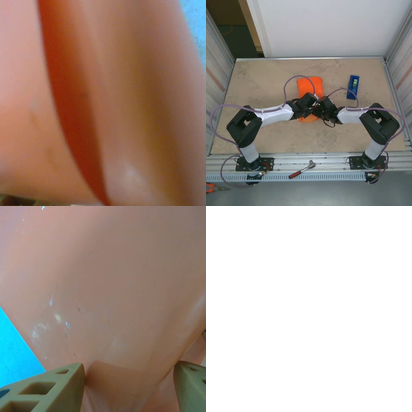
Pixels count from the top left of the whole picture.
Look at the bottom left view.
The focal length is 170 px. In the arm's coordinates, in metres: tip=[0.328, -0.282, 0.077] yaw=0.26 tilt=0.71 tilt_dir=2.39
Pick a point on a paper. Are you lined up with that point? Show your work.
Paper: pixel (128, 283)
Where the gripper would land if lowered vertically: (128, 368)
Offset right in the picture ~ 0.001 m
Offset up in the picture ~ 0.048 m
Picture right, in the arm's axes = (cos(yaw), sin(yaw)) = (cos(0.26), sin(0.26)) = (0.966, 0.257)
Picture up, in the arm's axes = (-sin(yaw), cos(yaw)) = (-0.257, 0.966)
Move = offset right * picture right + offset up * picture up = 0.001 * (0.966, 0.257) + 0.048 * (-0.257, 0.966) = (-0.011, 0.047) m
New position = tip + move = (0.328, -0.282) + (-0.011, 0.047) = (0.317, -0.235) m
Length of the move = sqrt((-0.011)**2 + 0.047**2) = 0.048 m
Lined up (within 0.02 m)? 0.048 >= 0.02, so no
